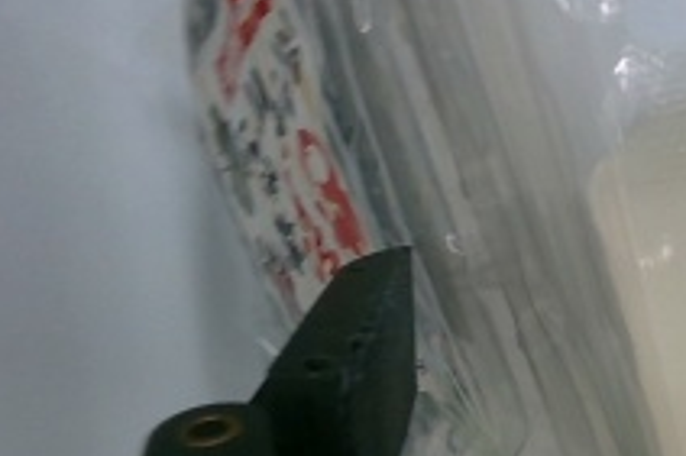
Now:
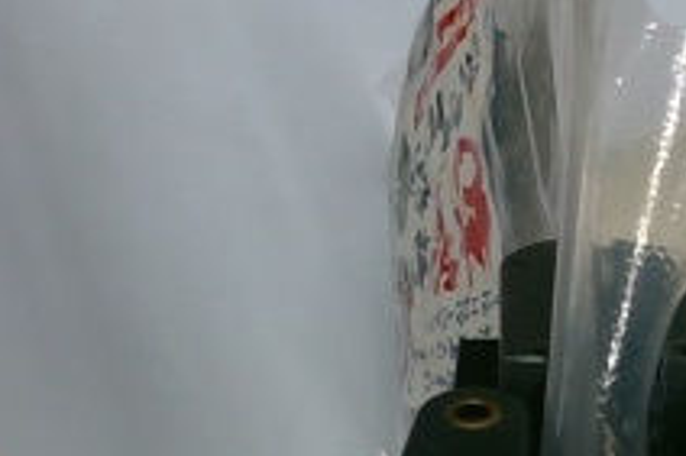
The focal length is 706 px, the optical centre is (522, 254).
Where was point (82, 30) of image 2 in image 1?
out of view
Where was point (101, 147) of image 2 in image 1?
out of view
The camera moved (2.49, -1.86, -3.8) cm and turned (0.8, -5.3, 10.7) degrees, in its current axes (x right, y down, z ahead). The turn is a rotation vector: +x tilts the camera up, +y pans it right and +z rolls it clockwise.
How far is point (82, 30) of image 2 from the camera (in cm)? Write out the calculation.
Same point in image 1: out of view, so can't triangulate
Estimated depth ≈ 38.5 cm
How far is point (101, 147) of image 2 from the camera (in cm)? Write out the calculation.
Same point in image 1: out of view, so can't triangulate
Estimated depth ≈ 36.5 cm
